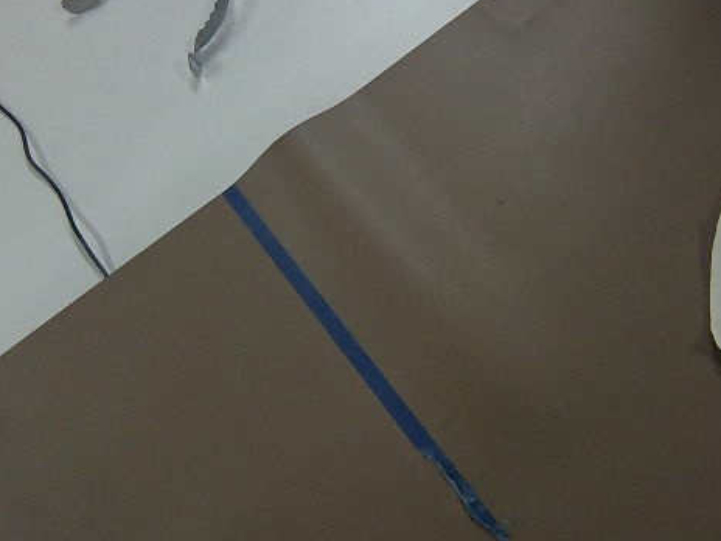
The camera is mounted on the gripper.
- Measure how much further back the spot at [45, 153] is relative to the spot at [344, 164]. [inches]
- Around 6.2 inches, I think.
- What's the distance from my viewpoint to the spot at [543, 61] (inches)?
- It's roughly 17.5 inches from the lens.
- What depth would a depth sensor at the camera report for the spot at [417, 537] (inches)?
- That's 14.7 inches.
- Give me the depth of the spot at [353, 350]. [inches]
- I'd say 16.1 inches.
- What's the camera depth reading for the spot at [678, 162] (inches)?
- The depth is 16.3 inches.
